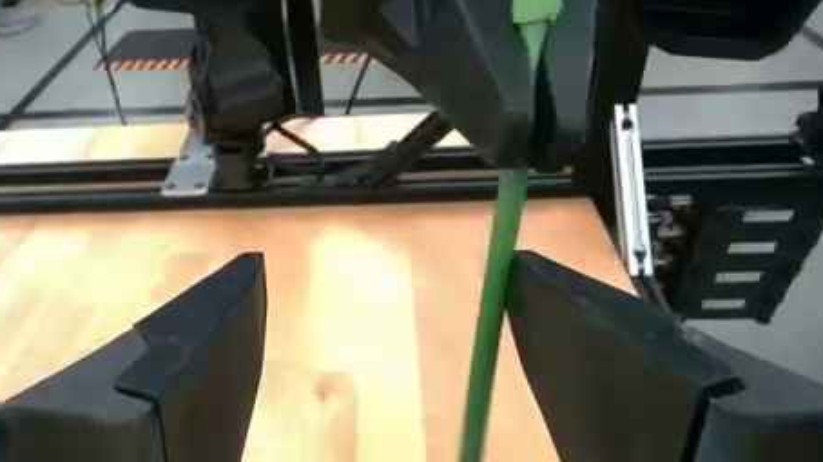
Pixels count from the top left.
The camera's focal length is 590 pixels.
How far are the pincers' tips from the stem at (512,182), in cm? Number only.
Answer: 3.0
